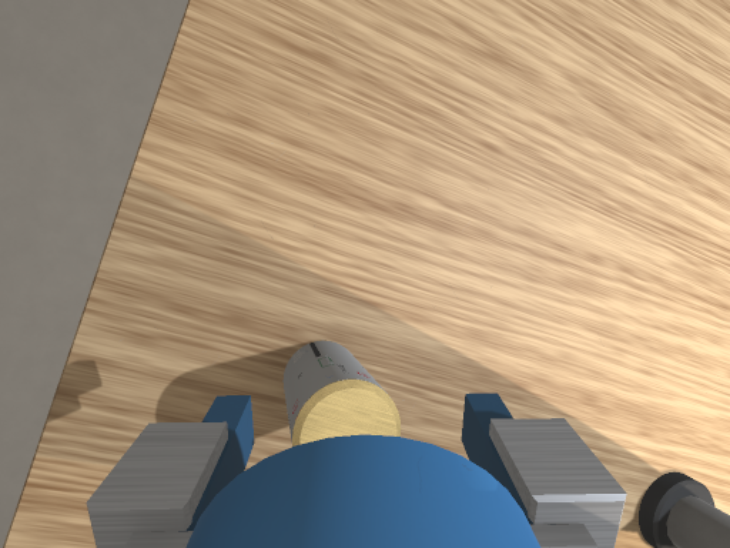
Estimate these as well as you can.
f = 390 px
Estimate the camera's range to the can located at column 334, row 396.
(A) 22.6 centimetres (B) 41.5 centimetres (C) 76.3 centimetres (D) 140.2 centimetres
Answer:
(A)
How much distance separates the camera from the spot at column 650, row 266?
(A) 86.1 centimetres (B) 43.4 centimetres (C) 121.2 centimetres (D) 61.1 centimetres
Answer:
(B)
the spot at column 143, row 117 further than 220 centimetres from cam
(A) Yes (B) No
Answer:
(B)
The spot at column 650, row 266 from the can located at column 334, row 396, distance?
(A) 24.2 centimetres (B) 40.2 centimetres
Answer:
(B)
